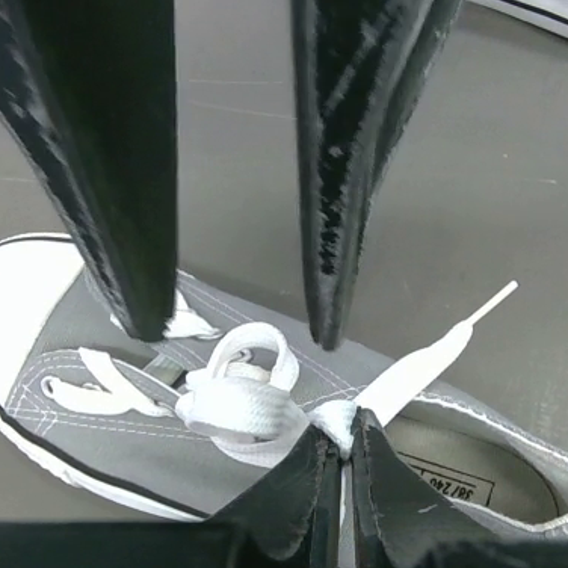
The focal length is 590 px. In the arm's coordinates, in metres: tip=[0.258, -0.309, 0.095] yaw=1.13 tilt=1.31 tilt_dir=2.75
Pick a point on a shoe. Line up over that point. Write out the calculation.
Shoe: pixel (168, 426)
Going straight down, the gripper lands at: (383, 489)
Gap right in the image ~ -0.068 m
Gap up in the image ~ 0.015 m
Image right, in the arm's axes = (cos(yaw), sin(yaw)) = (cos(1.13), sin(1.13)) = (0.427, 0.904)
Image up, in the arm's axes = (-sin(yaw), cos(yaw)) = (-0.904, 0.427)
Move = gap right * image right + gap up * image up = -0.068 * (0.427, 0.904) + 0.015 * (-0.904, 0.427) = (-0.043, -0.055) m
Target = tip + move = (0.258, -0.309) + (-0.043, -0.055) = (0.215, -0.364) m
Distance to move = sqrt((-0.043)**2 + (-0.055)**2) = 0.070 m
Lined up before the move (within 0.02 m)? 0.070 >= 0.02, so no
